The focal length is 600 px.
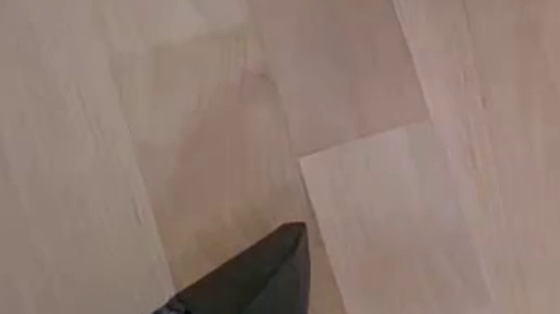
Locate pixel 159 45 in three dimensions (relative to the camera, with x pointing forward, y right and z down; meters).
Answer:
(0.208, -0.039, -0.037)

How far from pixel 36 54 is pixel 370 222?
12.1 centimetres

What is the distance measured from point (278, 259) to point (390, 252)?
11.6 cm

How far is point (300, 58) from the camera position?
0.677 feet

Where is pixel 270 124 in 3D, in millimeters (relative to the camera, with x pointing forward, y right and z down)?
(203, -2, -11)

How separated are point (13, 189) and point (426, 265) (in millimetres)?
132

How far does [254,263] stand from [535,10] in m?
0.168

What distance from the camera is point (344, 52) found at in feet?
0.678

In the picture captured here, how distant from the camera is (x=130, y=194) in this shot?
201mm

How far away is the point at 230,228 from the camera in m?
0.199

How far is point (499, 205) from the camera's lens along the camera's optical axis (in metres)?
0.198

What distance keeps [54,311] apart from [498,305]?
5.50 inches

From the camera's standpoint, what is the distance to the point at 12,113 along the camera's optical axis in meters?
0.205

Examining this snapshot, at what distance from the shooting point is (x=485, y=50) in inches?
8.12

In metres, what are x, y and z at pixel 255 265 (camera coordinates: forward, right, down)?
(0.088, -0.003, 0.015)

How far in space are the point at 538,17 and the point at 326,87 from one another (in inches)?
3.28

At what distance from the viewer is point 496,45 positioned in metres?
0.206

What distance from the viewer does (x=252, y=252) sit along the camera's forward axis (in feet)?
0.309
